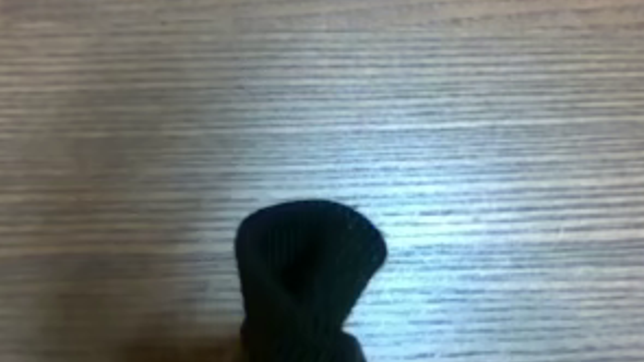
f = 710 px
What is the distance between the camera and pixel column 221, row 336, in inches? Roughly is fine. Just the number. 10
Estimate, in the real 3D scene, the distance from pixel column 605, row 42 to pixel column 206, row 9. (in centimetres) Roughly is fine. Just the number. 15
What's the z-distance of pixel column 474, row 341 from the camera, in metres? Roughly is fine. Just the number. 0.26
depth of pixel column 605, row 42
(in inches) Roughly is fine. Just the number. 11
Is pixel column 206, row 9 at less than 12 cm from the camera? no
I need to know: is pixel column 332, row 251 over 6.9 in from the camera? no
